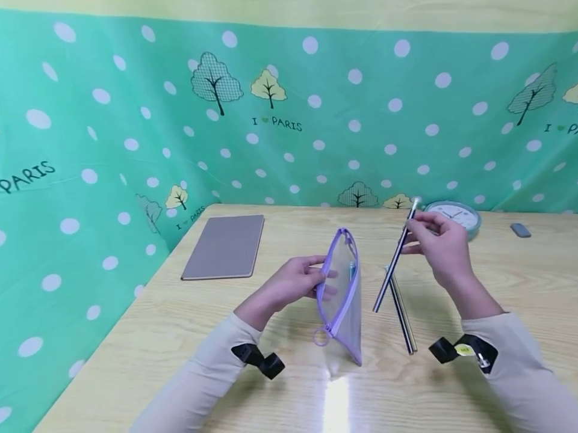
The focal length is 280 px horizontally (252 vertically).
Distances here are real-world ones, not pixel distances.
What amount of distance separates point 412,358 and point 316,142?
48.9 centimetres

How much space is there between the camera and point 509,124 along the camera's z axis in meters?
0.513

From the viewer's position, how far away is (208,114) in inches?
24.76

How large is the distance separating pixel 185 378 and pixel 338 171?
51.7 cm

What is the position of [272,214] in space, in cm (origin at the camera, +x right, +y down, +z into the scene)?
(-4.2, -0.7, 74.8)

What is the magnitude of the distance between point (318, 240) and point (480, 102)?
442mm

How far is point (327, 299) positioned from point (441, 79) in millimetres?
468

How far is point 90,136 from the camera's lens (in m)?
0.508

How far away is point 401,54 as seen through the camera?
463 millimetres

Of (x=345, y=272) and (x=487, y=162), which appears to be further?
(x=487, y=162)

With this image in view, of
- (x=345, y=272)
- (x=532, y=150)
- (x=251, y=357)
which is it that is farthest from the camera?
(x=532, y=150)

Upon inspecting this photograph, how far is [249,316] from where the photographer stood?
0.370m

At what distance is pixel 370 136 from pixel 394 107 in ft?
0.259

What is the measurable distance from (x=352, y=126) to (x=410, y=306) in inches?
15.99

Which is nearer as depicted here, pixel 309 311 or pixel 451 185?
pixel 309 311

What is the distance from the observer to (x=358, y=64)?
0.492 m

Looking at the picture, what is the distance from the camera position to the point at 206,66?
557 millimetres

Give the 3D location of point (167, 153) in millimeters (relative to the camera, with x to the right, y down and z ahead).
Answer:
(-283, -164, 696)

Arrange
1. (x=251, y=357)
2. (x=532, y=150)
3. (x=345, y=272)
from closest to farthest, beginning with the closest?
(x=251, y=357), (x=345, y=272), (x=532, y=150)

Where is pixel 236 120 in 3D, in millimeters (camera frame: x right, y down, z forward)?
(-114, -233, 632)

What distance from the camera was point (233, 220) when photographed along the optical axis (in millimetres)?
741

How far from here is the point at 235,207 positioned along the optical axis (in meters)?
0.801
